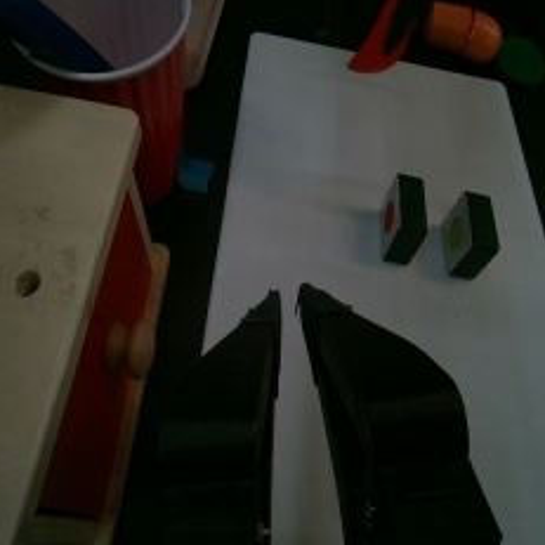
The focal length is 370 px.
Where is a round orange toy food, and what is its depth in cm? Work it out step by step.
Pixel: (465, 29)
Opposite edges: (427, 19), (501, 44)
Size in the image = √((501 − 427)² + (44 − 19)²) = 78 px
Real size ≈ 7.5 cm
Depth = focal length × real size ÷ size in the image = 370 × 7.5 ÷ 78 = 35.6 cm
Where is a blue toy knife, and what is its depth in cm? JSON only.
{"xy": [43, 36], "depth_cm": 15.9}
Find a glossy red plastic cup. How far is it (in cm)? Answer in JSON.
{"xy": [114, 36], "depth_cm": 25.4}
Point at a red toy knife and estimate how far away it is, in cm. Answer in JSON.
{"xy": [388, 27], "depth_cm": 38.2}
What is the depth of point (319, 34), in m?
0.368
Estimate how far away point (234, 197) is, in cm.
28.1
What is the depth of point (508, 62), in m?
0.372
